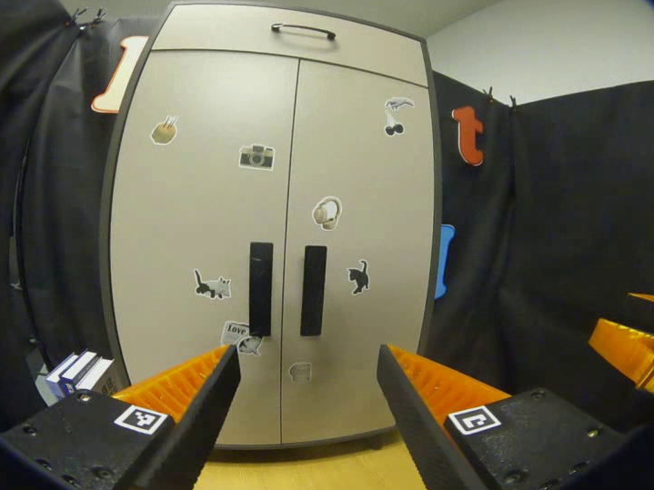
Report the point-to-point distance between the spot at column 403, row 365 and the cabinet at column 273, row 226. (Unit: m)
0.304 m.
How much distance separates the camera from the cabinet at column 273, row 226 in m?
0.396 m.
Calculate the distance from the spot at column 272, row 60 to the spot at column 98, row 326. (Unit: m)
0.843 m.
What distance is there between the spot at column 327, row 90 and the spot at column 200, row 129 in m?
0.208 m.
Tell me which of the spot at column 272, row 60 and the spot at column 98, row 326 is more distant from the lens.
The spot at column 98, row 326.
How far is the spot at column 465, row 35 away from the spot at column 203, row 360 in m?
2.588 m.
